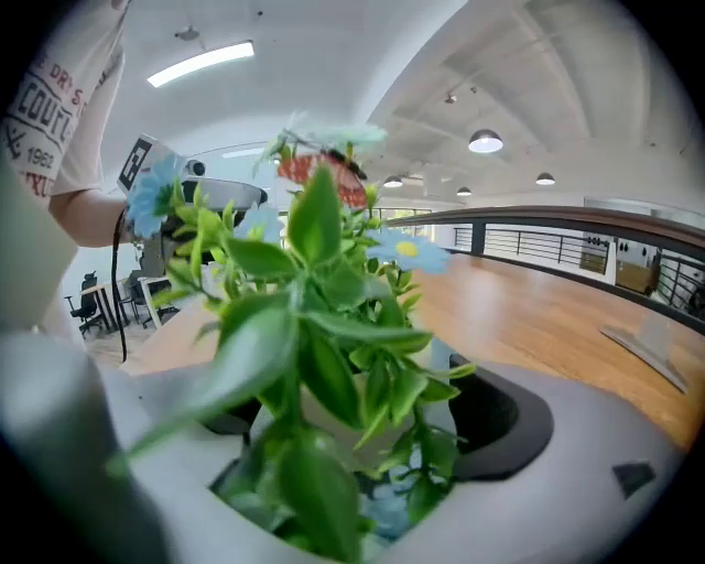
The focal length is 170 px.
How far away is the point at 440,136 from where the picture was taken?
10.609ft

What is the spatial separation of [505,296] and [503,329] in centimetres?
13.5

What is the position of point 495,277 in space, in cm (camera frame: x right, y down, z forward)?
(38.0, -0.5, 37.0)

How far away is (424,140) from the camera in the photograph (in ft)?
11.548

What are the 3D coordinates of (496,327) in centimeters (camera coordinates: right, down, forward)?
(19.2, 6.6, 18.0)

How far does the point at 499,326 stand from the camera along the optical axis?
0.591ft

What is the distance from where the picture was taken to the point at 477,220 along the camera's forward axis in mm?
674

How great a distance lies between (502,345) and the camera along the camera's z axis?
0.146 metres

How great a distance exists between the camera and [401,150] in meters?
4.109

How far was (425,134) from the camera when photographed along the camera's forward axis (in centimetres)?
329.3

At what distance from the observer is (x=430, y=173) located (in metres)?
4.685

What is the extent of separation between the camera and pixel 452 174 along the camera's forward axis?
478.2 cm

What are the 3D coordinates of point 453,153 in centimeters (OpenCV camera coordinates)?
(296.5, -374.3, 384.0)
